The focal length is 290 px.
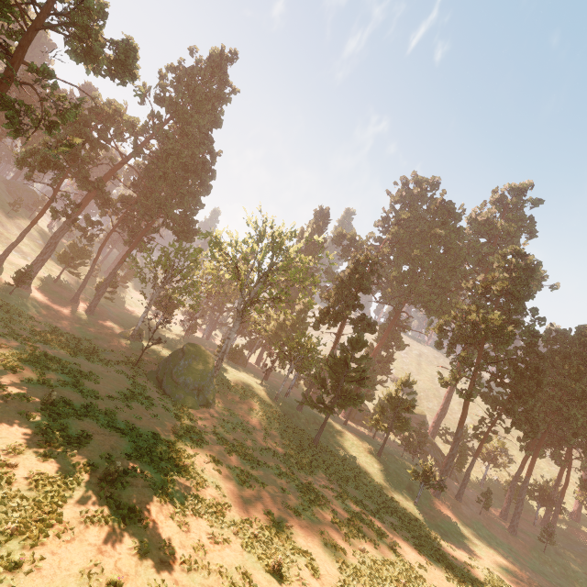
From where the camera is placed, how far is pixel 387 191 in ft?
219

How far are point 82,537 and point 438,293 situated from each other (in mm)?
54514

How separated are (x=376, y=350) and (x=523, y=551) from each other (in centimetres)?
3184

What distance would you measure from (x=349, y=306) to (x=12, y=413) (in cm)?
3252

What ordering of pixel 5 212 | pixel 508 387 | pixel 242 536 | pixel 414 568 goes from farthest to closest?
pixel 5 212
pixel 508 387
pixel 414 568
pixel 242 536

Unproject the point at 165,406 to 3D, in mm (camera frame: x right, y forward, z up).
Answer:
(-10885, 24969, -9636)

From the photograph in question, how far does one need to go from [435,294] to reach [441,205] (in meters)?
21.1

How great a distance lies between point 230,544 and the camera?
14.3 m

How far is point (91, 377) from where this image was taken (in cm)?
2258

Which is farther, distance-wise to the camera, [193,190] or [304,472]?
[193,190]

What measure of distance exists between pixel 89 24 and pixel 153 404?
1125 inches

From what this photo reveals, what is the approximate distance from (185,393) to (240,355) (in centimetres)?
2274

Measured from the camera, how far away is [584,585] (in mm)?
34562

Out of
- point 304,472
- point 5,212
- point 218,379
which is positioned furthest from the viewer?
point 5,212

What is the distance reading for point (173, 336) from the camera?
5106 centimetres

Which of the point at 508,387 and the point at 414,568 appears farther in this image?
the point at 508,387

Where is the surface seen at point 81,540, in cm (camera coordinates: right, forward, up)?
(-744, 1028, -866)

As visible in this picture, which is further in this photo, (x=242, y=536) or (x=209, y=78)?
(x=209, y=78)

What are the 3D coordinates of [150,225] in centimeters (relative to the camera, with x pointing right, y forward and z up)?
(-2045, 4209, 980)

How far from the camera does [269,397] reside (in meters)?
39.0

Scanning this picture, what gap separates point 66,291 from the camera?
142 feet

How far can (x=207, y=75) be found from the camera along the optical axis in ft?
140

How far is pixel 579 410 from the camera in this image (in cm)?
3947
